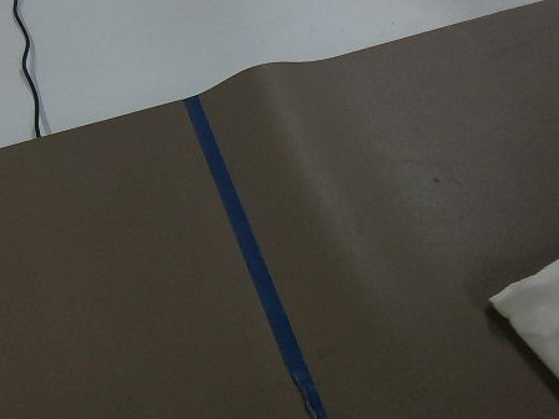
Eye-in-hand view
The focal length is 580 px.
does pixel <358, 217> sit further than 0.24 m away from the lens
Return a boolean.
true
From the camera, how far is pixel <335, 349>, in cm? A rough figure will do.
The camera is 30 cm from pixel <335, 349>.
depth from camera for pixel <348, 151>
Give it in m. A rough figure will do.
Somewhere near 0.37 m.
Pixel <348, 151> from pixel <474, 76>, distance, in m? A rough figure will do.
About 0.11 m, straight-line.
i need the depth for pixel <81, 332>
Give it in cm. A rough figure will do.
It's roughly 30 cm from the lens.
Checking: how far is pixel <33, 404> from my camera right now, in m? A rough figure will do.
Depth: 0.28 m.
